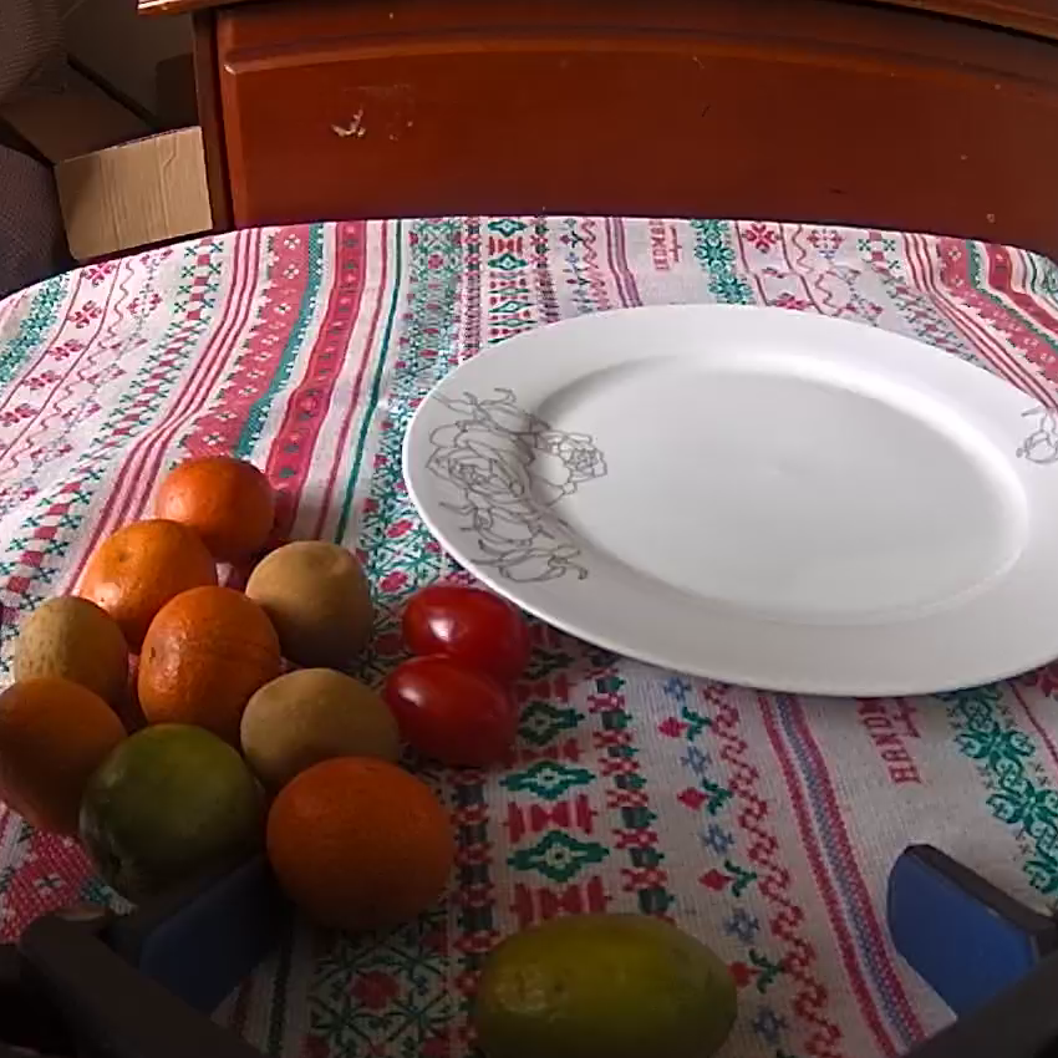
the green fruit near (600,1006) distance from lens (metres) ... 0.11
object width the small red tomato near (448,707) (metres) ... 0.02
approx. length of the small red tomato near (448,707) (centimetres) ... 3
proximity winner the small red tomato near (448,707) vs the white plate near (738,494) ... small red tomato
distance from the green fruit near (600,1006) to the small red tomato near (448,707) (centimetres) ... 7
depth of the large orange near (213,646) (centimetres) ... 17
